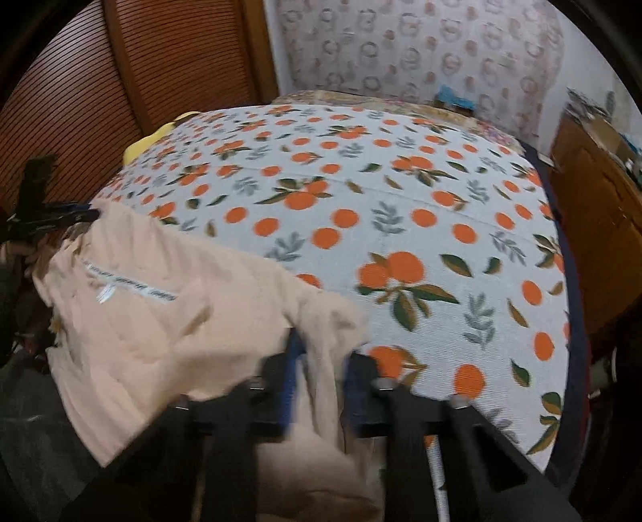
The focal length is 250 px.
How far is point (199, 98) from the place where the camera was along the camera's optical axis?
32.35 inches

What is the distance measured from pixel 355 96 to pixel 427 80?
2.844ft

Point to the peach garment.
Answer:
(161, 321)

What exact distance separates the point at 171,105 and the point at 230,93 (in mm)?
368

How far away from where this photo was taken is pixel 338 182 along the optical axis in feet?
0.563

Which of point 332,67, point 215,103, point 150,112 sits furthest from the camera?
point 332,67

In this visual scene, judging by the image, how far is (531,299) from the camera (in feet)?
0.338

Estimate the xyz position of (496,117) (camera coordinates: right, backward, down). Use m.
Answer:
(1.368, -1.249, -1.200)

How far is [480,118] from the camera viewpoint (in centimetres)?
133.4

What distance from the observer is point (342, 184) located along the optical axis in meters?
0.169

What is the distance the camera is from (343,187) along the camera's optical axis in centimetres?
16.7

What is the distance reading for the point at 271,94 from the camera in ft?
3.949

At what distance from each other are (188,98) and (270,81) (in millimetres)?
595

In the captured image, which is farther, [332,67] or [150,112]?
[332,67]

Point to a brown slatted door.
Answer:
(100, 100)

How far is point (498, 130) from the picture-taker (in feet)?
2.816

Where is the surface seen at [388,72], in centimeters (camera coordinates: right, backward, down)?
(55.0, -142.5, -159.5)

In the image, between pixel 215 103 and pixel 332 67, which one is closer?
pixel 215 103

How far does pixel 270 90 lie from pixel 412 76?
1.128 meters
